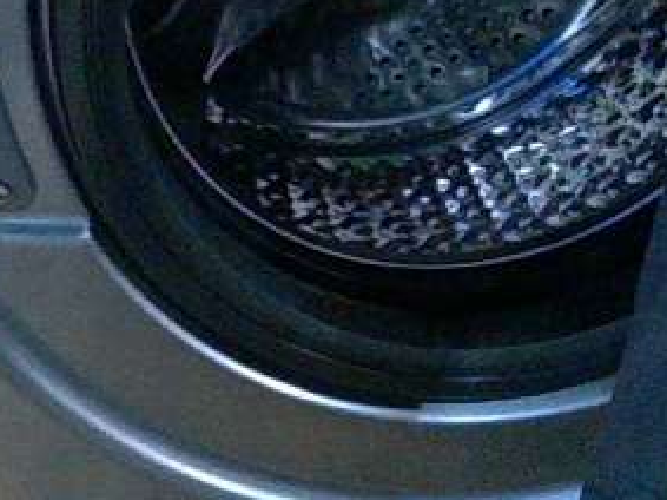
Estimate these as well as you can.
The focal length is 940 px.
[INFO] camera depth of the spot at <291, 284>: 46.5 centimeters
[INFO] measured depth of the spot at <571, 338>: 47.2 centimeters
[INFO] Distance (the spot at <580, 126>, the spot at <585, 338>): 37.5 centimeters
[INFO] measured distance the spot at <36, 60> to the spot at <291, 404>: 20.1 centimeters
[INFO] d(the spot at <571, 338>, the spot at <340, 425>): 11.9 centimeters
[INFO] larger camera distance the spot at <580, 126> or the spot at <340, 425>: the spot at <580, 126>
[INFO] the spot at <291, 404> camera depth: 44.9 centimeters
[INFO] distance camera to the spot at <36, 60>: 34.4 centimeters
